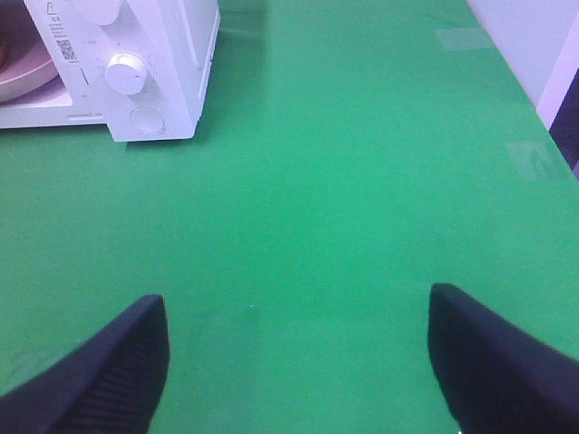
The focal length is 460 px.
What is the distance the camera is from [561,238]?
430mm

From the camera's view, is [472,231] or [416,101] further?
[416,101]

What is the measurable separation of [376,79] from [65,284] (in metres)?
0.433

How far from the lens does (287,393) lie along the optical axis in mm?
355

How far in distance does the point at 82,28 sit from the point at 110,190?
16.3 centimetres

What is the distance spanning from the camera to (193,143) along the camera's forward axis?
0.537 m

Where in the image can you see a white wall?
[568,58]

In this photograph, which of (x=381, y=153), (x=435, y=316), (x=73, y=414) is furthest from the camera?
(x=381, y=153)

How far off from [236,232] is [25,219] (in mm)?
220

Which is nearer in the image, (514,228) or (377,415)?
(377,415)

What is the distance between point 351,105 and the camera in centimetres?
56.7

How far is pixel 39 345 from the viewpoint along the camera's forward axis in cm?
39.4

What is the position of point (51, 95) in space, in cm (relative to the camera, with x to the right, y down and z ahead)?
(-26.7, -13.6, 52.1)

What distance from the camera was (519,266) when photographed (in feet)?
1.354

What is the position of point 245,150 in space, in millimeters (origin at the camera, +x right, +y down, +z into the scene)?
(-50, -76, 526)

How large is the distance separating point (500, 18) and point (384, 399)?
0.528 meters

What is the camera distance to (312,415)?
0.345 m

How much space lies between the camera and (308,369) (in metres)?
0.366
